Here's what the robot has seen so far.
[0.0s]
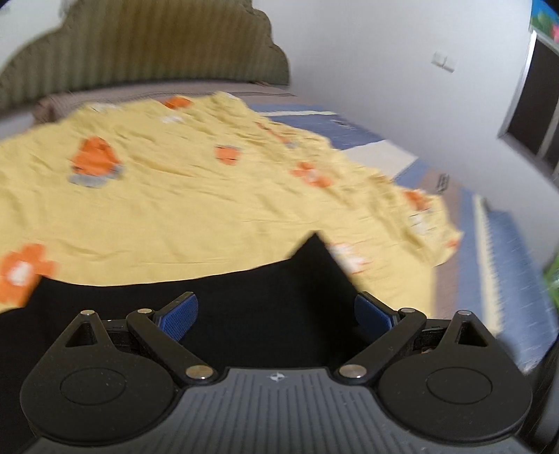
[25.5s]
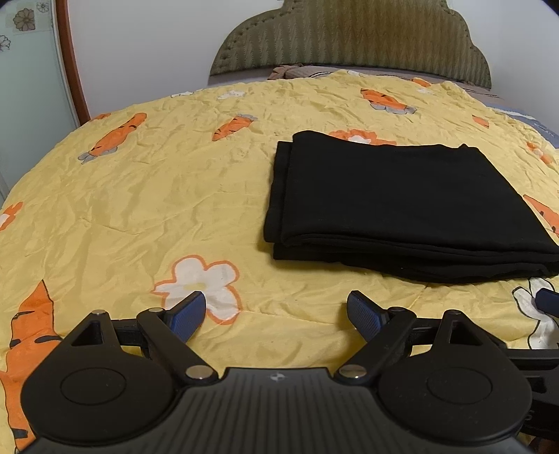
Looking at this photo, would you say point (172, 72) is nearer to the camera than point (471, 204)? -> no
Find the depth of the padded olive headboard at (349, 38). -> 1.08 meters
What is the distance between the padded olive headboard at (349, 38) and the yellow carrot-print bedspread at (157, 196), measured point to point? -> 1.39 meters
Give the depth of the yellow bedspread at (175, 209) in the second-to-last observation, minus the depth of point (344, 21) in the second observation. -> -0.67 meters
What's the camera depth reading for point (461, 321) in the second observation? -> 0.08 meters
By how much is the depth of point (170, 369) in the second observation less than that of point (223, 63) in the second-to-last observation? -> 1.29 meters
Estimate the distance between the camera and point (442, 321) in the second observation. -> 0.08 meters
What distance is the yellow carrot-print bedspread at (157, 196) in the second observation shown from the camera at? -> 0.26 meters
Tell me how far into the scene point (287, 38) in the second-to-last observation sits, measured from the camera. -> 1.61 meters
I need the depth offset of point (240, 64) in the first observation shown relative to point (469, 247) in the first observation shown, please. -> 0.84 meters
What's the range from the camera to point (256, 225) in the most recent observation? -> 0.22 meters
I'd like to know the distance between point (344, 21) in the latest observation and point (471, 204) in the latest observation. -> 1.37 meters
